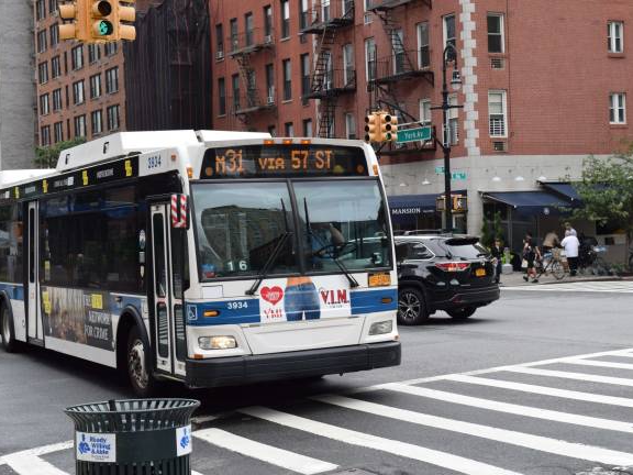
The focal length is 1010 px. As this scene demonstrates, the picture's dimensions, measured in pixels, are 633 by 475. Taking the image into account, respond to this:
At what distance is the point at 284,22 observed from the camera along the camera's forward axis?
52.2 meters

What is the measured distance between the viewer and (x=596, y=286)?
99.7 ft

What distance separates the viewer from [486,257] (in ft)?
65.5

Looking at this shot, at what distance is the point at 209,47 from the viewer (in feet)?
198

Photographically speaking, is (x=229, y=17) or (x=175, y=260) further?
(x=229, y=17)

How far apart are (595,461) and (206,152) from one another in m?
4.82

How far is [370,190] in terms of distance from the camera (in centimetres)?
1095

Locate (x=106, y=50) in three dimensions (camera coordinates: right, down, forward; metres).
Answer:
(-15.43, -13.73, 73.88)

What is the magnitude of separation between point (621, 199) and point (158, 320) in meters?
26.8

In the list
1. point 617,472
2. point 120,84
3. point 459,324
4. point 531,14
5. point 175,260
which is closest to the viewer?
point 617,472

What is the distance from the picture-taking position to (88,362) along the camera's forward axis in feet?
50.5

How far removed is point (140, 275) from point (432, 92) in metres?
31.9

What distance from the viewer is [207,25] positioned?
198ft

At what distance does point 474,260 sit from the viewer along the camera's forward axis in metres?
19.7

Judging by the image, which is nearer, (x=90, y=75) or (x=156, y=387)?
(x=156, y=387)

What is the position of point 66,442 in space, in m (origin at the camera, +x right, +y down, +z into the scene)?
(-2.29, 1.87, 9.21)

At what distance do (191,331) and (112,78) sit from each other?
65.8 m

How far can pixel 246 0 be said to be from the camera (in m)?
55.3

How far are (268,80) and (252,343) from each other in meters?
45.0

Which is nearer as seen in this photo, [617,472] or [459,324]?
[617,472]

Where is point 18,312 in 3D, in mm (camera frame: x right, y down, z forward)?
(-4760, 1201, 16078)

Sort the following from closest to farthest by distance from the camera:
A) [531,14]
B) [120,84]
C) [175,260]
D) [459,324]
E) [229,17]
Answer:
[175,260] → [459,324] → [531,14] → [229,17] → [120,84]

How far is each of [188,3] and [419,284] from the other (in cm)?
4500
